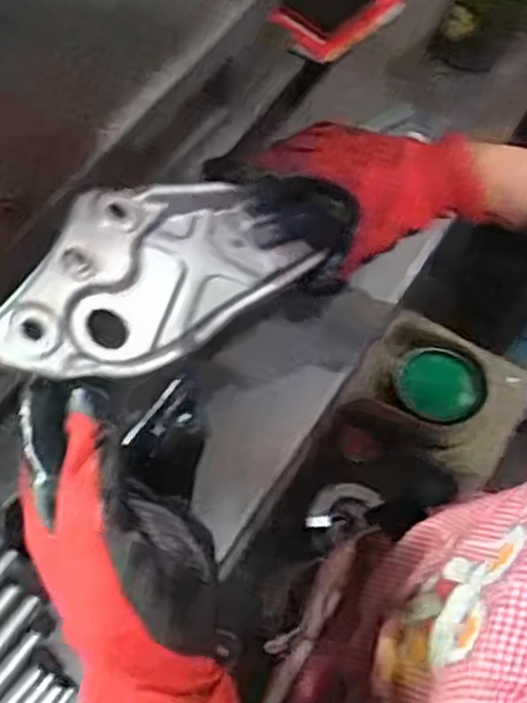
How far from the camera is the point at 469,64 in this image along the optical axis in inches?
28.04

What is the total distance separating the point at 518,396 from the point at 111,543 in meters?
0.516

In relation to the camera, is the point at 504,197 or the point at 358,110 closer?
the point at 504,197

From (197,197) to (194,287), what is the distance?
61mm

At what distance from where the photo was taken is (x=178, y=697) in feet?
0.985

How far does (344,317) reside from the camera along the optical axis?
591mm

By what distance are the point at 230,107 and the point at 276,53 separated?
76 mm

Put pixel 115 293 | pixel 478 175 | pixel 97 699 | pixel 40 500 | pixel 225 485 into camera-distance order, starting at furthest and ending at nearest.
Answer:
pixel 225 485
pixel 478 175
pixel 115 293
pixel 40 500
pixel 97 699

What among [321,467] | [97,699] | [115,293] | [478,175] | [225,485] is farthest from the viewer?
[321,467]

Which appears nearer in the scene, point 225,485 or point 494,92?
point 225,485

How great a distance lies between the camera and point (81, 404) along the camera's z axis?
1.081ft

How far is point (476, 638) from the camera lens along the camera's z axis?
0.305m

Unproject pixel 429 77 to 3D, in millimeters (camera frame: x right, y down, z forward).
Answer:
(158, -261, 709)

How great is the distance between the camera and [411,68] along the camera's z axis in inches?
27.73

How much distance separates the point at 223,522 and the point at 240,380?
10.1 cm

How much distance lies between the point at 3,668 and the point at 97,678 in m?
0.156

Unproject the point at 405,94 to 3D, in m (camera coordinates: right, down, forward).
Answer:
(0.135, -0.246, 0.713)

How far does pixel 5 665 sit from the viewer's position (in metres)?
0.422

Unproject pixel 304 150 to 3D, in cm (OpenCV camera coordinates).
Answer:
(2.7, -13.1, 48.4)

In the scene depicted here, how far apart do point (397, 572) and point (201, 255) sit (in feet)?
0.687

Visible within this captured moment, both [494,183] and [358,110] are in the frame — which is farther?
[358,110]

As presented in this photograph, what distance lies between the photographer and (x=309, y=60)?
690 mm

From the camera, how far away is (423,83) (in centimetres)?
71.1
